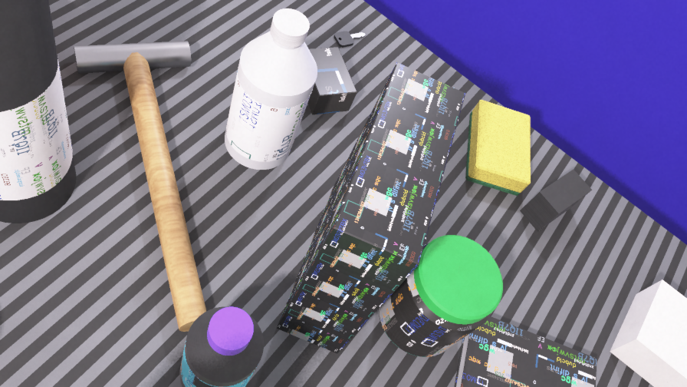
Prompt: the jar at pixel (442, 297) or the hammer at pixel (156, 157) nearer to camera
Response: jar

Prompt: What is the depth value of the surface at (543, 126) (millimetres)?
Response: 1049

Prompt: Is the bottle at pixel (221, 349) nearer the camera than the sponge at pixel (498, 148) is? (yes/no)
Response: yes

